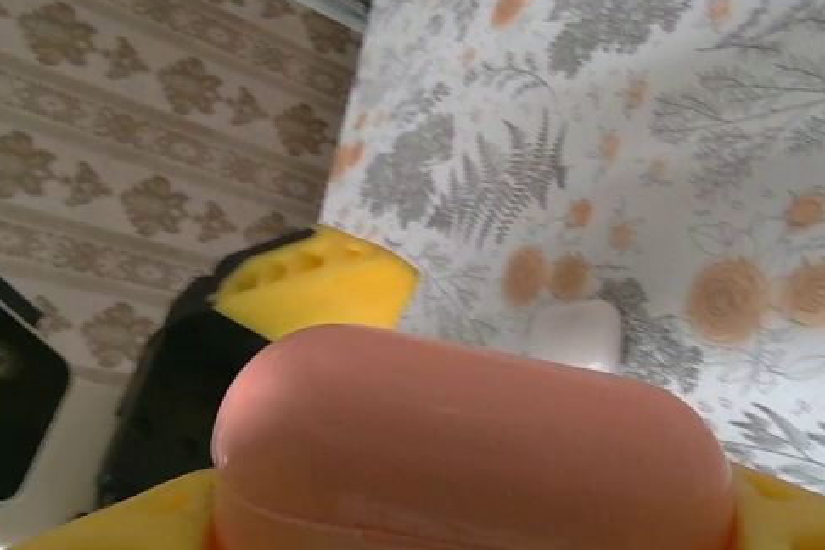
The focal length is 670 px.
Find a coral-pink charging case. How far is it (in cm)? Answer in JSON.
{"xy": [430, 498], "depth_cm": 6.6}
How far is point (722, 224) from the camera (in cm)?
32.3
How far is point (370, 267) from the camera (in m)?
0.190
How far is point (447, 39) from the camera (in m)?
0.607
